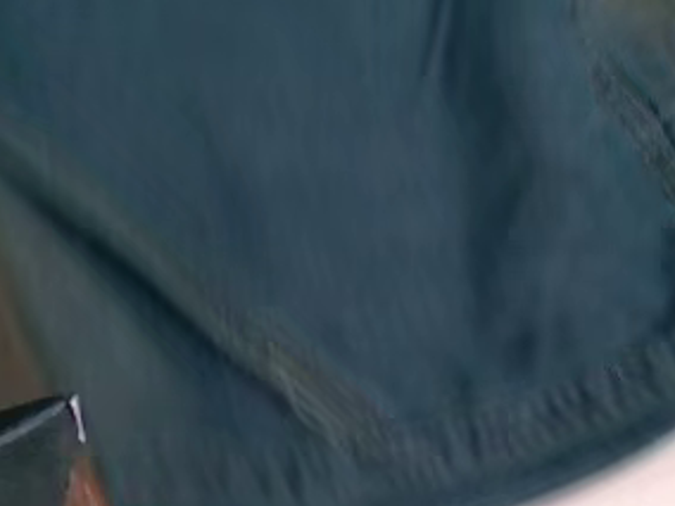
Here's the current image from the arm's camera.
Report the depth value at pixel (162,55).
22.6cm
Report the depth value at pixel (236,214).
21.5cm
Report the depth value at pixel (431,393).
21.6cm
